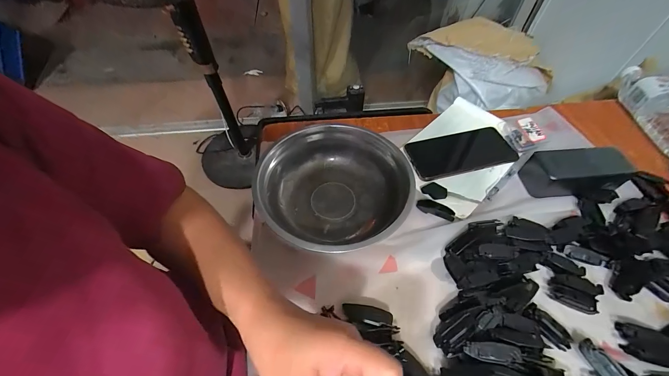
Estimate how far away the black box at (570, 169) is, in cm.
41.3
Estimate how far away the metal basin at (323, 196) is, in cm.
38.9
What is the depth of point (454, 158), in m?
0.453
